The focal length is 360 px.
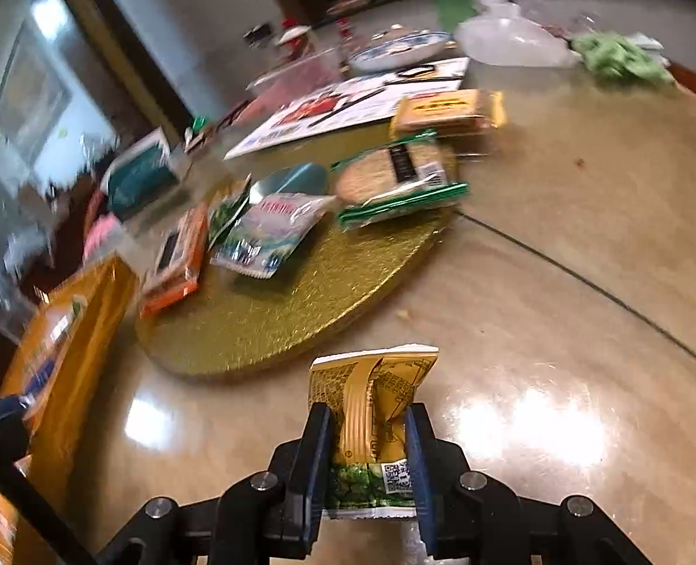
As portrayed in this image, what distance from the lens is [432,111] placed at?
0.876ft

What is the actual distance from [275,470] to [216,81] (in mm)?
2046

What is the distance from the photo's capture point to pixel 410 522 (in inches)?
4.88

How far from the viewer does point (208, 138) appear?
685 mm

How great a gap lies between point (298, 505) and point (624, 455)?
0.13 metres

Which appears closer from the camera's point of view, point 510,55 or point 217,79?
point 510,55

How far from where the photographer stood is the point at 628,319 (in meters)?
0.14

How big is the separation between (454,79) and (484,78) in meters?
0.04

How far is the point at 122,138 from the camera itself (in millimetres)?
1398

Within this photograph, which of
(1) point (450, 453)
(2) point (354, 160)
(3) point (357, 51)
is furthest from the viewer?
(3) point (357, 51)

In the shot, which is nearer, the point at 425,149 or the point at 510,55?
the point at 425,149

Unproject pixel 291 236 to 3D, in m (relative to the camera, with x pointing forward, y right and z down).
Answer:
(0.225, -0.036, -0.029)

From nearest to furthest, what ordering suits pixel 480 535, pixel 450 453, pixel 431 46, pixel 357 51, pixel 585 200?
pixel 480 535 < pixel 450 453 < pixel 585 200 < pixel 431 46 < pixel 357 51

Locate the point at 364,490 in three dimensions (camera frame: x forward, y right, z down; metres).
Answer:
(0.091, 0.004, 0.060)

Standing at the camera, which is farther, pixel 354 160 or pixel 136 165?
pixel 136 165

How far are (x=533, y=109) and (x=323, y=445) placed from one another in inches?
13.87

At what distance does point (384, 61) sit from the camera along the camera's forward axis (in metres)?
0.46

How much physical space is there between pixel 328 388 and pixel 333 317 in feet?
0.24

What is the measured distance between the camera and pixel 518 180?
23.2 cm

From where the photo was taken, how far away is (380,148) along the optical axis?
255 mm

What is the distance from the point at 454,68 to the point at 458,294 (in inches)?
14.33

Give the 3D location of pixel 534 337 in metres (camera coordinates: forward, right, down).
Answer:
(0.155, 0.090, 0.025)

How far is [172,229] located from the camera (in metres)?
0.32
